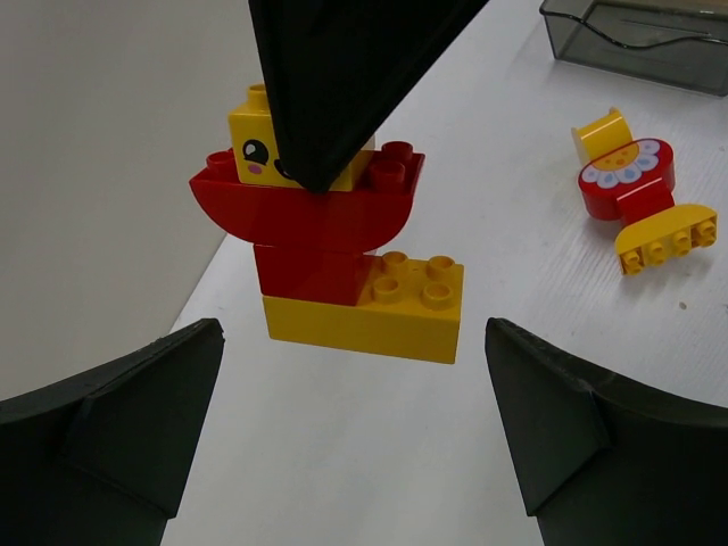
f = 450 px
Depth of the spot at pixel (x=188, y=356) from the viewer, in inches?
5.0 inches
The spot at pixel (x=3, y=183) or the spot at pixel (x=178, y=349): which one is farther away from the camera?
The spot at pixel (x=3, y=183)
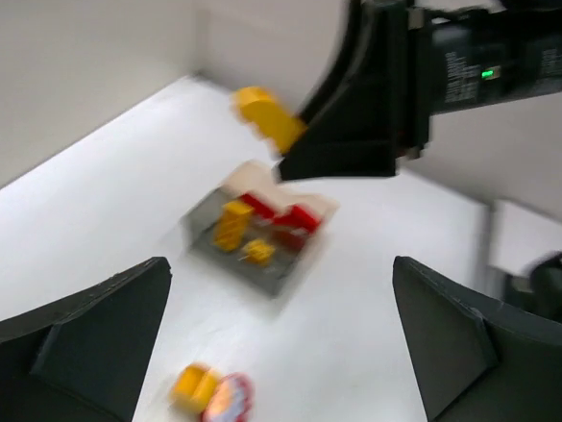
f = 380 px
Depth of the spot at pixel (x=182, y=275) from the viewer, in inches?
20.5 inches
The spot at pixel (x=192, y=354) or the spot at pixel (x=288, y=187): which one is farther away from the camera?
The spot at pixel (x=288, y=187)
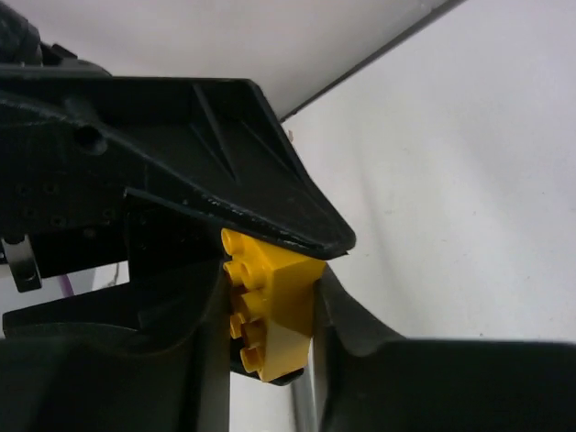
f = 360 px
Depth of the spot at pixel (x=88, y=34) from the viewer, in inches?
23.4 inches
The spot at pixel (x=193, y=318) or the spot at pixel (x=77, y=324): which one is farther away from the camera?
The spot at pixel (x=77, y=324)
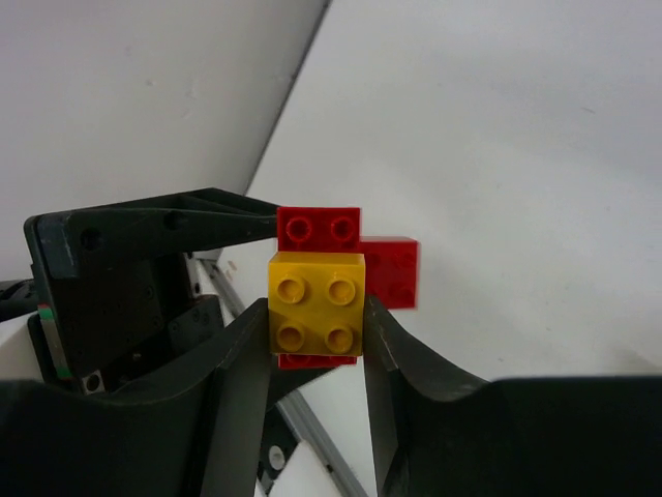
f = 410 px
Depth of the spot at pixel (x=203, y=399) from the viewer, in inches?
2.7 inches
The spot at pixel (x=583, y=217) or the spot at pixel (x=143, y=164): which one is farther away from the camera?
The spot at pixel (x=143, y=164)
